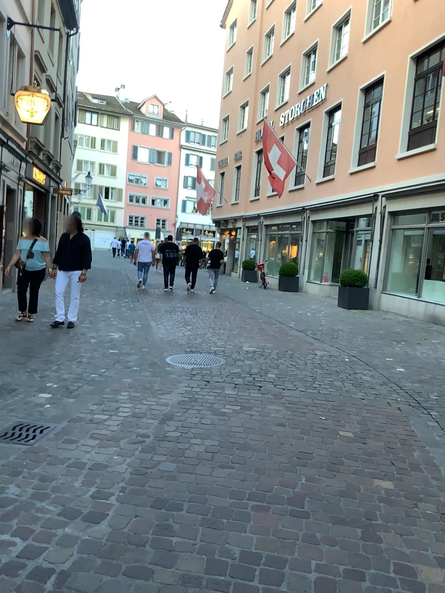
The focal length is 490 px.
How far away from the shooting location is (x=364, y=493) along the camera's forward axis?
2719mm

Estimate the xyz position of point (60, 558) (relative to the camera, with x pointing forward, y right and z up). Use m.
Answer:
(1.95, -0.64, -1.06)

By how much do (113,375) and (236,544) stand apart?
2811 mm

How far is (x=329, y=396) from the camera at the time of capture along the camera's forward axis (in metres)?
4.61

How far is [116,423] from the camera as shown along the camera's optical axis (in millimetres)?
3467

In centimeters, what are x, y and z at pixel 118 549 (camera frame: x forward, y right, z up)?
(204, -43, -107)

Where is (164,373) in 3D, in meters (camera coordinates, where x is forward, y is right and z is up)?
(4.95, -0.57, -0.83)

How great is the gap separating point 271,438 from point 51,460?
1.46 metres

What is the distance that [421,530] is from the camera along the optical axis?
240cm

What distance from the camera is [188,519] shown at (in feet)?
7.54

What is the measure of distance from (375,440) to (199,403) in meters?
1.40

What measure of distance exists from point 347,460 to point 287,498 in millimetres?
734

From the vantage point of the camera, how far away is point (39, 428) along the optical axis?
10.7ft

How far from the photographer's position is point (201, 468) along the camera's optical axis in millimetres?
2859

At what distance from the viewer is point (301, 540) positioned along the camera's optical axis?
7.23 ft

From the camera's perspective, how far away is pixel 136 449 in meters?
3.05
